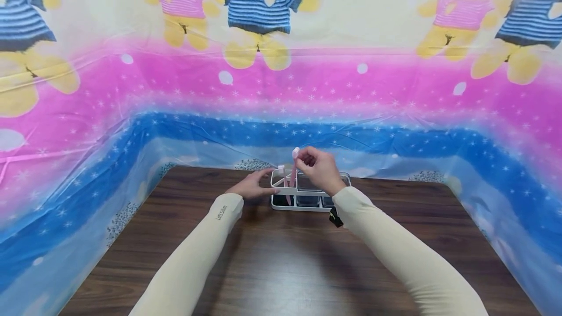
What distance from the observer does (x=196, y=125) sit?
2.295 ft

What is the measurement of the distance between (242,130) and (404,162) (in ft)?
1.794

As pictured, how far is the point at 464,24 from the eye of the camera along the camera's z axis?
1.645 ft

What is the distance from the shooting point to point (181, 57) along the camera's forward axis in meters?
0.569

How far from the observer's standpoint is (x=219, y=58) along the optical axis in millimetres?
562

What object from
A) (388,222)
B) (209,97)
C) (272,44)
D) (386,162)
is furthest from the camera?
(386,162)

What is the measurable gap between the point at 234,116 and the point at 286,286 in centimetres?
51.3

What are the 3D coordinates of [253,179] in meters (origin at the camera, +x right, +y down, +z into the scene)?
(-0.083, 0.059, 0.579)

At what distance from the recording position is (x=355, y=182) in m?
0.790

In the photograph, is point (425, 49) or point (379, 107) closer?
point (425, 49)

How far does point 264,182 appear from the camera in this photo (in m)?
0.684

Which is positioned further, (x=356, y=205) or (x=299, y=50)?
(x=299, y=50)

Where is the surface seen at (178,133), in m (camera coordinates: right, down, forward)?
(-0.353, -0.096, 0.732)

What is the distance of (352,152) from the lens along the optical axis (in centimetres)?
73.8

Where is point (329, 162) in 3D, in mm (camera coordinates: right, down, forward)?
(94, 7, 459)

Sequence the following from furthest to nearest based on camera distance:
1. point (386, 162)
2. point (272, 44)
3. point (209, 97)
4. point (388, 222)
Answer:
point (386, 162), point (209, 97), point (272, 44), point (388, 222)

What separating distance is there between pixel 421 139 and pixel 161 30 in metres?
0.783

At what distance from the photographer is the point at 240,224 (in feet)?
1.992

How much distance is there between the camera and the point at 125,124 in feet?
1.930

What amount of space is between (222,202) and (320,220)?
1.021ft

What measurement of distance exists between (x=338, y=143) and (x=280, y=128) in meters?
0.201

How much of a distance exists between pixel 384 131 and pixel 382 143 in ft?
0.155

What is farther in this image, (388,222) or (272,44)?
(272,44)
